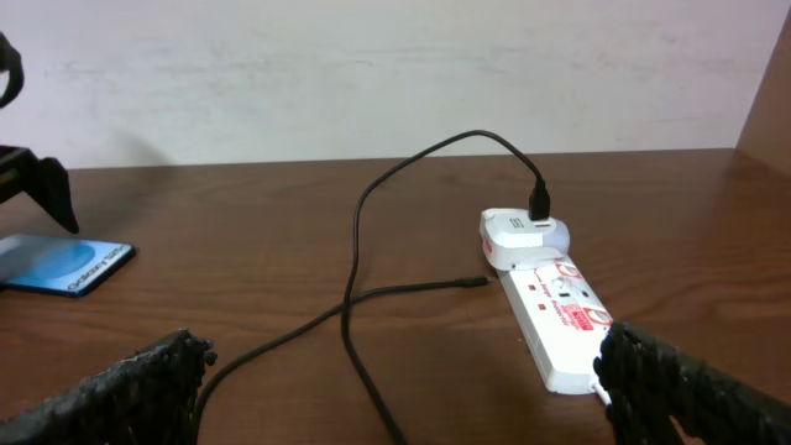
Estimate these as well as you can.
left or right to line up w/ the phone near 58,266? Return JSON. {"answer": "left"}
